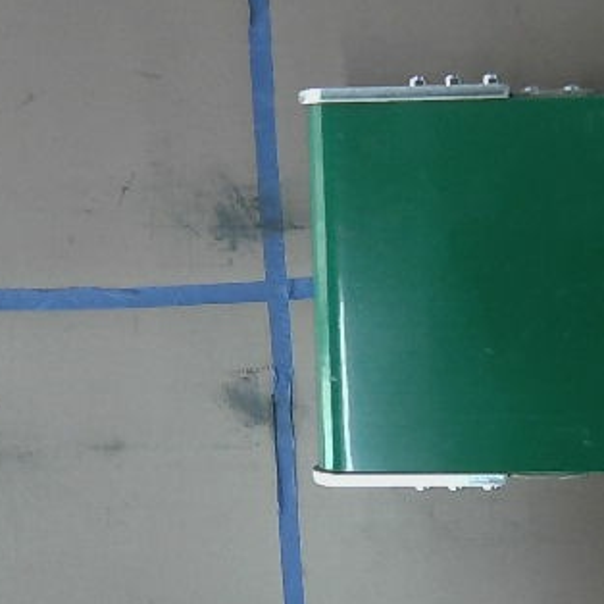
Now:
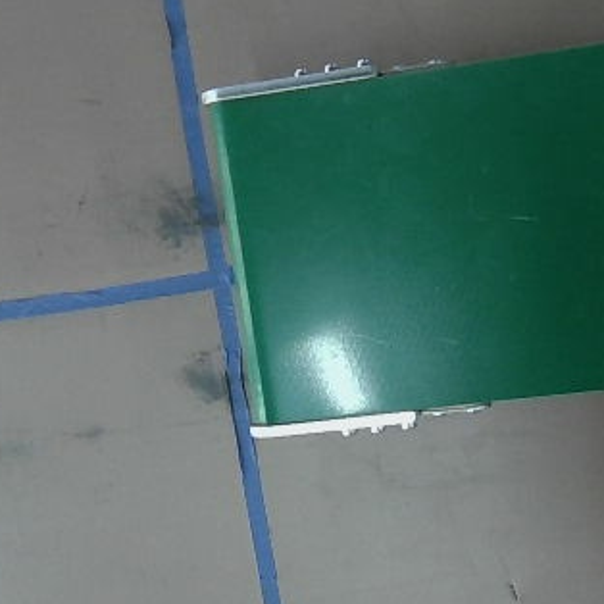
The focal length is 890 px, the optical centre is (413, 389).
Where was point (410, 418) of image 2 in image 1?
[496, 481]
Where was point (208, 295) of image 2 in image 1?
[262, 308]
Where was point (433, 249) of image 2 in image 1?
[547, 297]
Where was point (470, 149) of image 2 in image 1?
[603, 191]
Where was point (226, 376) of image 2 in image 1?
[272, 399]
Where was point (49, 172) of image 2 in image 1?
[90, 149]
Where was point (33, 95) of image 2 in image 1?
[81, 59]
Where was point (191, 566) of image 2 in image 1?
[209, 602]
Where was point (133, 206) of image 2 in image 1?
[185, 199]
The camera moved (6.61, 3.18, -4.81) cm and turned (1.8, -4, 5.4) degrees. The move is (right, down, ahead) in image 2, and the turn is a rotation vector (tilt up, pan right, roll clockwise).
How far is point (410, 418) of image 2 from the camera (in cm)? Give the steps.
In image 1: (496, 481)
Lens distortion: small
Without the rotation = (496, 481) rotated by (-1.8, 4, -5.4) degrees = (569, 499)
Shift in x = 569 − 410 = 159 px
Pixels from centre = 569 − 413 = 156 px
Depth = (focal length × move right − pixels from centre × move ahead) ÷ shift = (890 × 6.61 − 156 × (-4.81)) ÷ 159 = (5882.9 − (-750.36)) ÷ 159 = 6633.26 ÷ 159 = 41.7 cm
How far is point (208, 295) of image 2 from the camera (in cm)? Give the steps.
In image 1: (262, 308)
Lens distortion: small
Without the rotation = (262, 308) rotated by (-1.8, 4, -5.4) degrees = (320, 348)
Shift in x = 320 − 208 = 112 px
Pixels from centre = 320 − 413 = -93 px
Depth = (focal length × move right − pixels from centre × move ahead) ÷ shift = (890 × 6.61 − (-93) × (-4.81)) ÷ 112 = (5882.9 − 447.33) ÷ 112 = 5435.57 ÷ 112 = 48.5 cm
